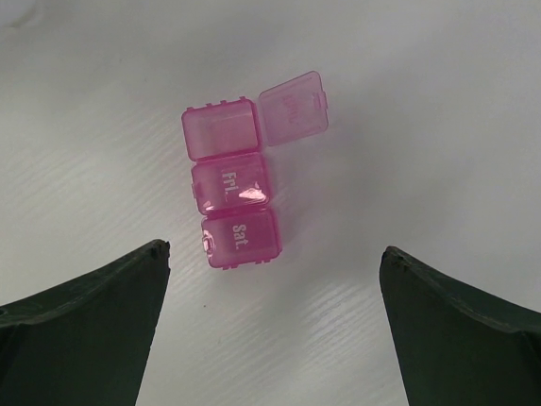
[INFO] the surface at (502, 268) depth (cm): 20.4
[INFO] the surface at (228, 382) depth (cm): 21.7
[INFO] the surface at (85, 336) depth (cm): 8.8
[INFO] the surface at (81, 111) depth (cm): 21.6
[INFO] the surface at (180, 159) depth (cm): 21.3
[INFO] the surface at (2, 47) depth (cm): 21.7
